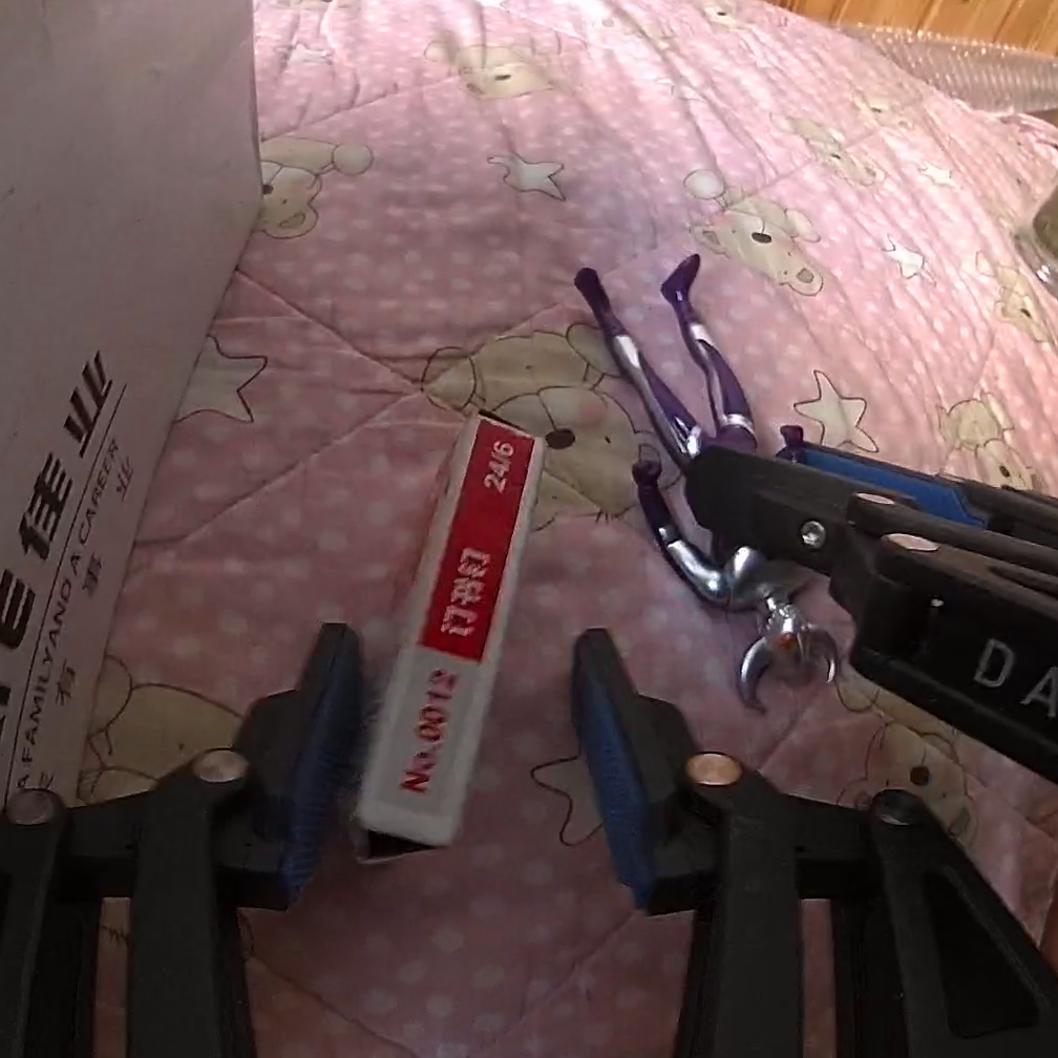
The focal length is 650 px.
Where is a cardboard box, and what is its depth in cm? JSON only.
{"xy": [437, 698], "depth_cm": 8.9}
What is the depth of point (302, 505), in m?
0.14
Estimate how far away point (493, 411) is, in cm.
15.5
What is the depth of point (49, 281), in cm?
7.2
